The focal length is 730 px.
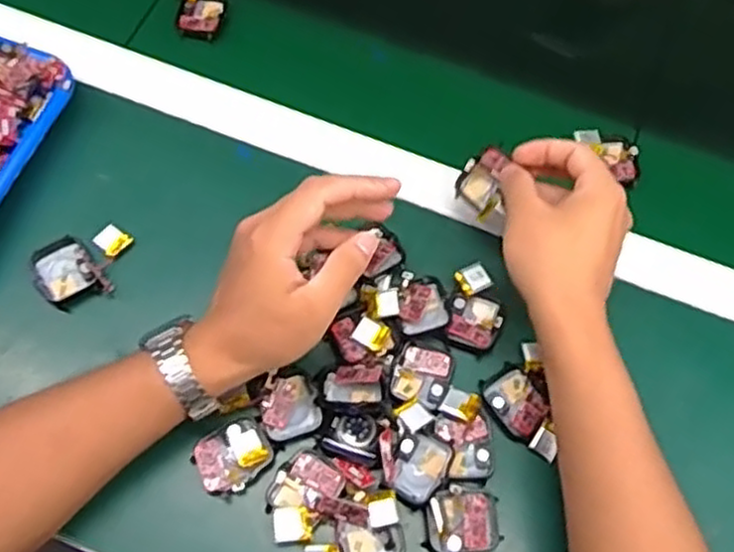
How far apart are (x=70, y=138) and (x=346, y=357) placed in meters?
0.250

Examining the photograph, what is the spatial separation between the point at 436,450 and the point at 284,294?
0.143 m

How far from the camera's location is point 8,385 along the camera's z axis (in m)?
0.471

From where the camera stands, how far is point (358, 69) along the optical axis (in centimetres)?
60.8

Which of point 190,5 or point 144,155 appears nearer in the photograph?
point 144,155

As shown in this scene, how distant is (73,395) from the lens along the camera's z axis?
0.411m

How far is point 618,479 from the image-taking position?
383 mm

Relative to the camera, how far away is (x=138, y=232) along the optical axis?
0.525m

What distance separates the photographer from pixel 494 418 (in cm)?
47.0

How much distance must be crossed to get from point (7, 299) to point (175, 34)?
0.798 ft

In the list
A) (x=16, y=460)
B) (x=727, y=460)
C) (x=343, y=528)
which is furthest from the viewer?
(x=727, y=460)

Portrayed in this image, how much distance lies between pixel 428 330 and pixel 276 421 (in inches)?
4.50

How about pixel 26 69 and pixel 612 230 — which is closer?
pixel 612 230

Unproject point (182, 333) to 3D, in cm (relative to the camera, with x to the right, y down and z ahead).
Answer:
(-10.7, 3.3, 42.4)

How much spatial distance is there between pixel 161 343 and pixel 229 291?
52mm

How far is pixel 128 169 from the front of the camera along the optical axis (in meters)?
0.527

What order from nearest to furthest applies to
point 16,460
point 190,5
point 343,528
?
point 16,460
point 343,528
point 190,5

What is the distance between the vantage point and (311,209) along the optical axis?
399 mm

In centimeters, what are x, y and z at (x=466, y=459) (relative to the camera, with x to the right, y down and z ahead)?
(6.3, 11.5, 46.1)

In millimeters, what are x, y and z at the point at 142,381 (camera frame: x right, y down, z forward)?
(-125, 59, 408)

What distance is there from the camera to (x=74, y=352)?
1.607 ft

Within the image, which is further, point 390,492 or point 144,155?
point 144,155

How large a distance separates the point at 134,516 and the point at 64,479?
0.057 m
